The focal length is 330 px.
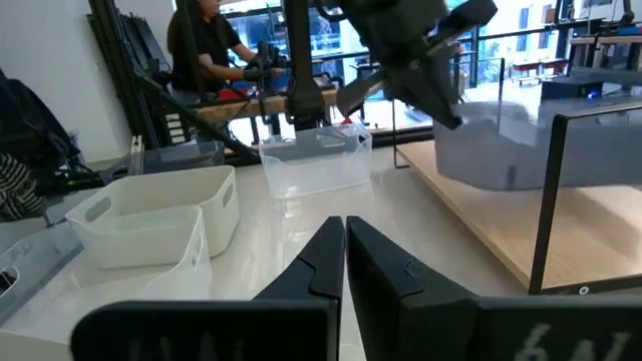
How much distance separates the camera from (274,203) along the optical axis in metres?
0.57

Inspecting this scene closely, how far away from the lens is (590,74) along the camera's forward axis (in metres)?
3.36

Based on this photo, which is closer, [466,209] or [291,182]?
[466,209]

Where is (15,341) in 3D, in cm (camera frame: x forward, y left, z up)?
(23.2, 21.7, -11.4)

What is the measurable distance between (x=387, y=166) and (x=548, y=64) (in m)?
3.88

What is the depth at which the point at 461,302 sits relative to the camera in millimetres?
44

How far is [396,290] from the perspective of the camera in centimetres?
6.4

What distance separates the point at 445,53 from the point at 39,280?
54.8 cm

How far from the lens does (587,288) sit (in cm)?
25.4

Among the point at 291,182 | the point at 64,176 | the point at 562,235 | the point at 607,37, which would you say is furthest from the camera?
the point at 607,37

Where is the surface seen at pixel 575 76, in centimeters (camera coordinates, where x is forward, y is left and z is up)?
(340.0, -266.5, 109.4)

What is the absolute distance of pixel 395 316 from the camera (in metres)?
0.06

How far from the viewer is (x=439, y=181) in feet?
1.55

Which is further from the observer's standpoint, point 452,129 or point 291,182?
point 291,182

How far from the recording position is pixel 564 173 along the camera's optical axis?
228mm

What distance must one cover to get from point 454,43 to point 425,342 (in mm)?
337

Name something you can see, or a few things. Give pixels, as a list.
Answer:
- dark grey basket (502, 145)

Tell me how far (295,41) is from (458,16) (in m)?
0.40
